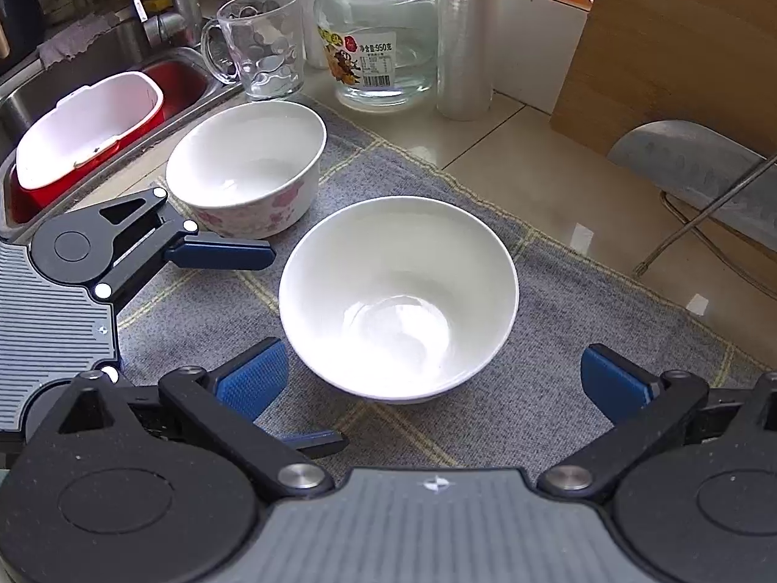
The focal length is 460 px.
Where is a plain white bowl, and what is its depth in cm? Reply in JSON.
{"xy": [398, 294], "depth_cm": 25.0}
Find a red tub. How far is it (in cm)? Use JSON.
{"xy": [92, 132], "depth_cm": 46.4}
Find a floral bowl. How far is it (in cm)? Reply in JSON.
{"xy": [248, 166], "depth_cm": 31.0}
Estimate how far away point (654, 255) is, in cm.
26.3
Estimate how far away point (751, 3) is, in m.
0.18
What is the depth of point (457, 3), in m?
0.31
